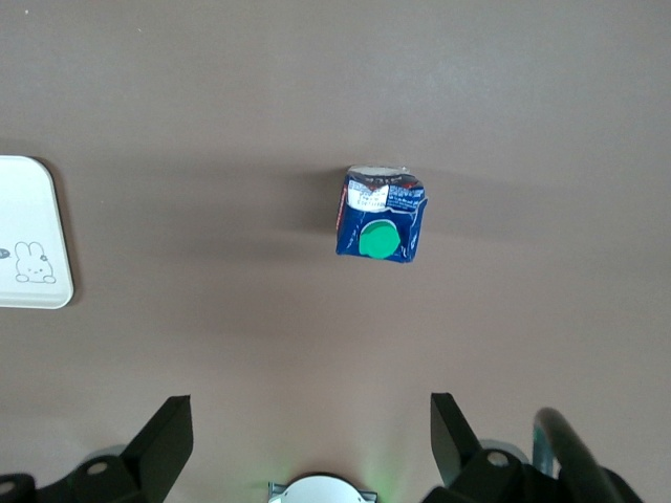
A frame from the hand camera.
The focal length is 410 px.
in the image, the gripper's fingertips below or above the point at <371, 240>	Below.
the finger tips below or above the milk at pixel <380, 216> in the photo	Below.
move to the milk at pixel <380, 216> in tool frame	1.9 in to the right, 2.7 in up, 7.2 in forward.
